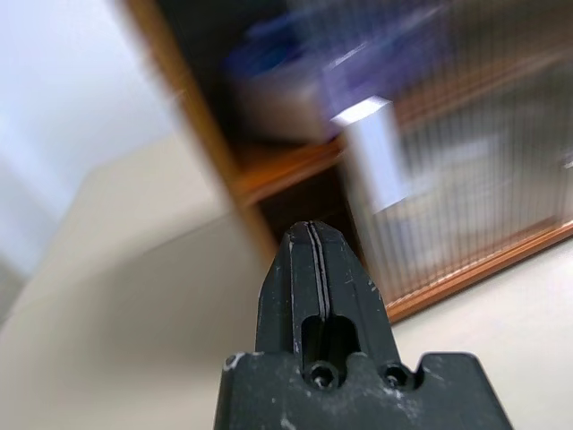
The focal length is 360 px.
Distance of point (336, 36) from the lens (cm)? Tell me briefly.
Maybe 17.3cm.
How far does the camera sit from point (504, 94) (cm)? Tell me briefly.
20.7cm.
How far is point (560, 306) beyond point (301, 173) as seen from the camera (cm)? Tell me briefly.
Around 4.4cm, I think.
